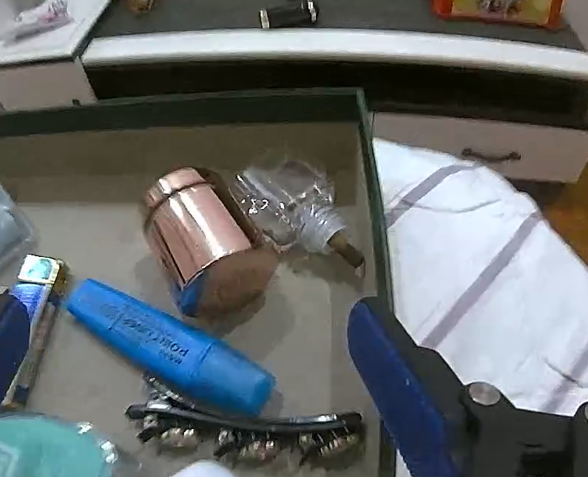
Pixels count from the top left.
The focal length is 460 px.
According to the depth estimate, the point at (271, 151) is 24.1 cm from the camera.
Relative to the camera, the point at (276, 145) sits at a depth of 23.8 cm.
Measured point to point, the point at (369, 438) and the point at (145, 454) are 9.1 cm apart.
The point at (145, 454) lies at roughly 16.9 cm from the camera.
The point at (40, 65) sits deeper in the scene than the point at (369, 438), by 68.6 cm.
